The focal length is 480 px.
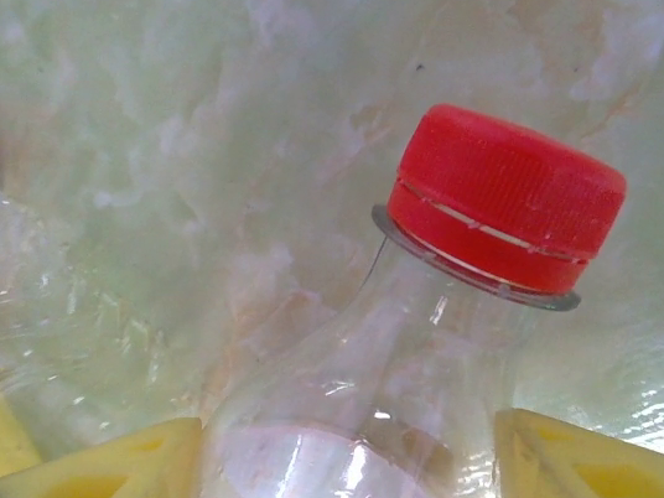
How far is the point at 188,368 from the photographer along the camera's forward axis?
0.16 metres

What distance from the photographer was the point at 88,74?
0.496 ft

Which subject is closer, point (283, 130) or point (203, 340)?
point (283, 130)

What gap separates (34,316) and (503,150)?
0.18 meters

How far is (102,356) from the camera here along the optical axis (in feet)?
0.56

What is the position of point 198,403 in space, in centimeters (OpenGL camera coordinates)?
(-4.3, -5.0, -15.8)

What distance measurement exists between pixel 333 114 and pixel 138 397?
4.65 inches

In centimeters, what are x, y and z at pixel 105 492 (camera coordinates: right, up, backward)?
(-3.2, -3.5, -6.9)

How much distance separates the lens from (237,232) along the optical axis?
0.14 meters

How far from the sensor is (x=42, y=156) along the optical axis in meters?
0.17

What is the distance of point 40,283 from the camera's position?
177 millimetres

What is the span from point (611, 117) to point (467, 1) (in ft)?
0.13

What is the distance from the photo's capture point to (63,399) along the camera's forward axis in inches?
7.22

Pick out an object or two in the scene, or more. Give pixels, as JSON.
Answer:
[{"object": "clear red-capped bottle", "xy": [349, 423]}]

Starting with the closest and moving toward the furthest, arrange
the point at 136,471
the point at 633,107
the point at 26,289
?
the point at 136,471, the point at 633,107, the point at 26,289

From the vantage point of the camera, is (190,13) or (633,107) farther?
(190,13)

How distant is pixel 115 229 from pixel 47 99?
4.9cm

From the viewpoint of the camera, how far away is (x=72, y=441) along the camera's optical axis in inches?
7.32
